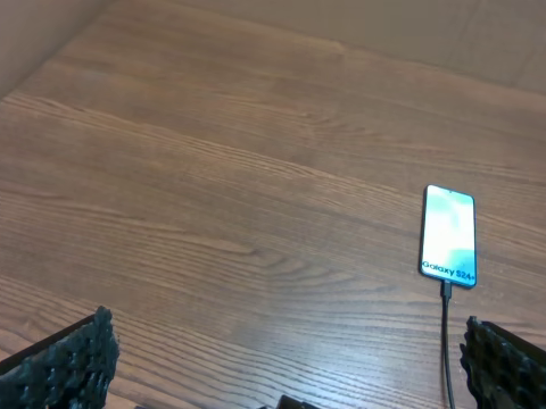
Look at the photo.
Operator: Is the spot at pixel (247, 349) at a shallower depth than the spot at pixel (10, 42)? Yes or no?
Robot: yes
Operator: Which is nearest the camera out of the spot at pixel (71, 76) and the spot at pixel (77, 376)? Tell me briefly.
Robot: The spot at pixel (77, 376) is in front.
Operator: How far into the scene is the spot at pixel (147, 53), counting from the camera? Use cm. Tell me briefly.
Robot: 70.3 cm from the camera.
